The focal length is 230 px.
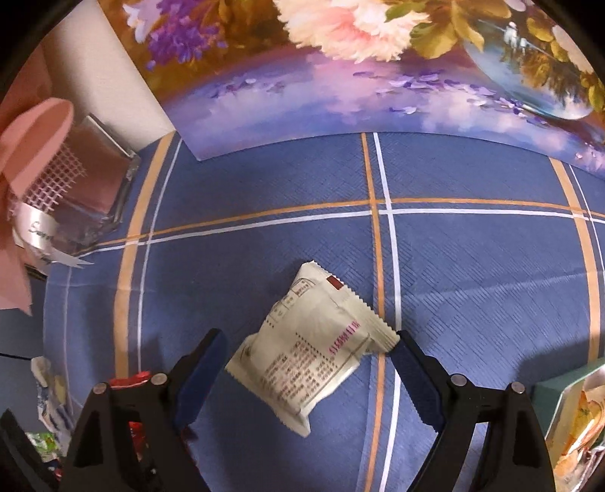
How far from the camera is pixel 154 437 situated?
0.132 feet

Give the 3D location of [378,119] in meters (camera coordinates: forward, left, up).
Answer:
(0.142, -0.055, 0.110)

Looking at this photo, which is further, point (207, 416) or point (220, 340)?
point (207, 416)

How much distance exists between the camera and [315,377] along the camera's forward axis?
105mm

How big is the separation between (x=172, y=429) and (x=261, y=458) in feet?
0.351

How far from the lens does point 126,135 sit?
206 mm

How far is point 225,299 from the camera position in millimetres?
148

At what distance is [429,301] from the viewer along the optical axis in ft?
0.388

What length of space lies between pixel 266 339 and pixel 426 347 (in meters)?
0.089

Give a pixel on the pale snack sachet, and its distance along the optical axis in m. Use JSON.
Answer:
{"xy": [314, 356], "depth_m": 0.108}

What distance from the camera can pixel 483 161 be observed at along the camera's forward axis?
128mm

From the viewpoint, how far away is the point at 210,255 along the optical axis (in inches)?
6.27

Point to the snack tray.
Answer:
(560, 394)

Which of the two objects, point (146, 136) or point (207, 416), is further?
point (146, 136)

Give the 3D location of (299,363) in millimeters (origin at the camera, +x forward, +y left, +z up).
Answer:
(108, 3, -48)

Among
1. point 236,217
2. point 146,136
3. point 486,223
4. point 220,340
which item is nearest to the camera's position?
point 220,340

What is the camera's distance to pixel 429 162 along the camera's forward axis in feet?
0.455

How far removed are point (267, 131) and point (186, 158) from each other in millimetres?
100

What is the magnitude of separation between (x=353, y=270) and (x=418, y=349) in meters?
0.061
